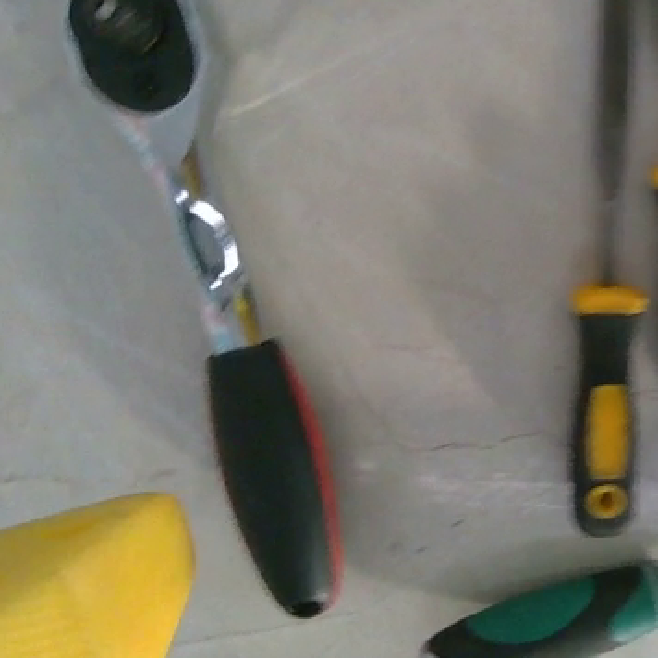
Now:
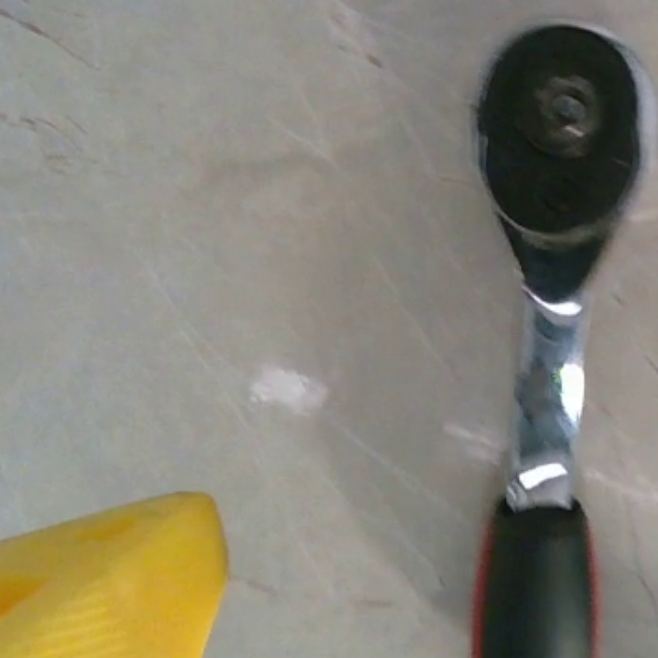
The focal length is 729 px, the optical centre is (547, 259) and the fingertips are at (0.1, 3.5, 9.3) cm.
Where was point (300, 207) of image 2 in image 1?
[3, 153]
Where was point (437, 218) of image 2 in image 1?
[105, 138]
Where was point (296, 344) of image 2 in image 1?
[32, 264]
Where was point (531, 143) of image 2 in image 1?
[112, 50]
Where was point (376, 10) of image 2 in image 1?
out of view
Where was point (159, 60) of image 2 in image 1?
out of view
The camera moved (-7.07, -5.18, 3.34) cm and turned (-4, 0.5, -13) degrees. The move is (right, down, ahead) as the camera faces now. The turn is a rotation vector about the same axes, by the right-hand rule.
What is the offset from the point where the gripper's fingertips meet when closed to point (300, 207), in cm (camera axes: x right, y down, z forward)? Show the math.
Same point in image 1: (3, 153)
Lens distortion: small
Corrected for the turn = (3, 153) rotated by (4, -0.5, 13) degrees = (27, -24)
Shift in x = 27 − 300 = -273 px
Pixels from centre = 27 − 547 = -520 px
Depth = (focal length × move right − pixels from centre × move ahead) ÷ shift = (729 × (-7.07) − (-520) × 3.34) ÷ (-273) = (-5154.03 − (-1736.8)) ÷ (-273) = -3417.23 ÷ (-273) = 12.5 cm
Right of the camera = (x − centre x) × depth ÷ focal length = (300 − 547) × 12.5 ÷ 729 = -4.2 cm
Down from the camera = (y − centre y) × depth ÷ focal length = (207 − 259) × 12.5 ÷ 729 = -0.9 cm
From the fingertips = (right, down, depth) − fingertips = (-4.2, -0.9, 12.5) − (0.1, 3.5, 9.3) = (-4.3, -4.4, 3.2) cm
Between the fingers? no
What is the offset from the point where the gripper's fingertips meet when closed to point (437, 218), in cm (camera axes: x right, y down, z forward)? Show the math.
Same point in image 1: (105, 138)
Lens distortion: small
Corrected for the turn = (105, 138) rotated by (4, -0.5, 13) degrees = (133, -15)
Shift in x = 133 − 437 = -304 px
Pixels from centre = 133 − 547 = -414 px
Depth = (focal length × move right − pixels from centre × move ahead) ÷ shift = (729 × (-7.07) − (-414) × 3.34) ÷ (-304) = (-5154.03 − (-1382.76)) ÷ (-304) = -3771.27 ÷ (-304) = 12.4 cm
Right of the camera = (x − centre x) × depth ÷ focal length = (437 − 547) × 12.4 ÷ 729 = -1.9 cm
Down from the camera = (y − centre y) × depth ÷ focal length = (218 − 259) × 12.4 ÷ 729 = -0.7 cm
From the fingertips = (right, down, depth) − fingertips = (-1.9, -0.7, 12.4) − (0.1, 3.5, 9.3) = (-2.0, -4.2, 3.1) cm
Between the fingers? no
